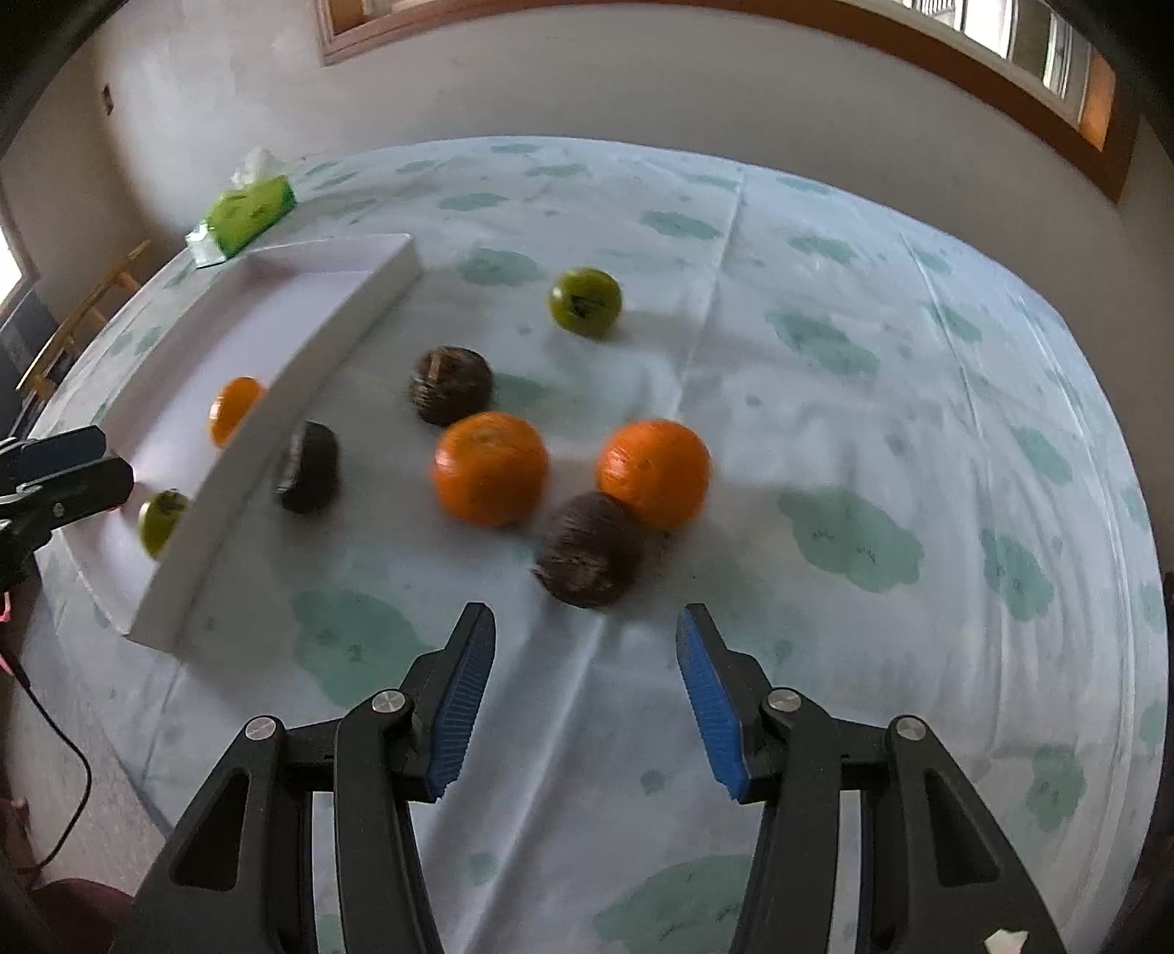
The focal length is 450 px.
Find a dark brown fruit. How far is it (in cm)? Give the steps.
Location: (593, 548)
Edges: (572, 604), (612, 498)
Size in pixels = √((612 − 572)² + (604 − 498)²) = 113 px
True size ≈ 3.7 cm
Depth = focal length × true size / size in pixels = 450 × 3.7 / 113 = 14.7 cm
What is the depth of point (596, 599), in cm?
14.2
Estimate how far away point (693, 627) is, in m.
0.105
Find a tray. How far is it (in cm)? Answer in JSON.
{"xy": [283, 316], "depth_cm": 25.8}
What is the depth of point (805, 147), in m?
0.467
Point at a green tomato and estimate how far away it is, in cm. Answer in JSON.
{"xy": [585, 299], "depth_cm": 20.2}
